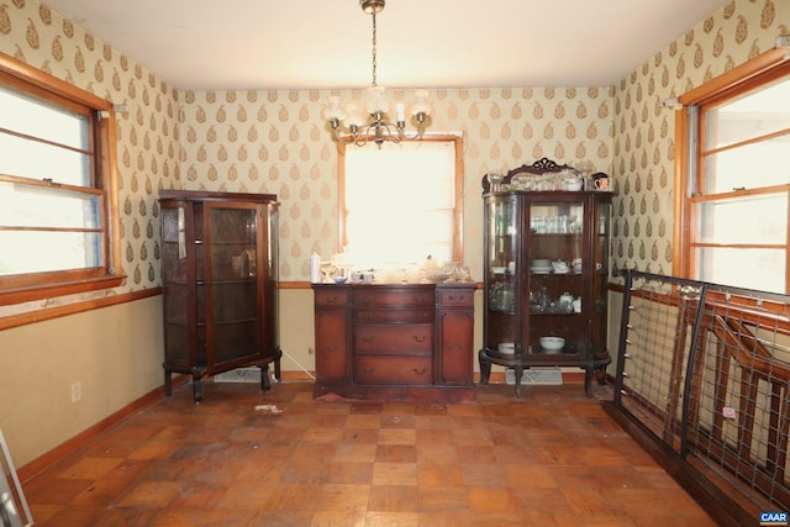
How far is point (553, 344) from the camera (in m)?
4.262
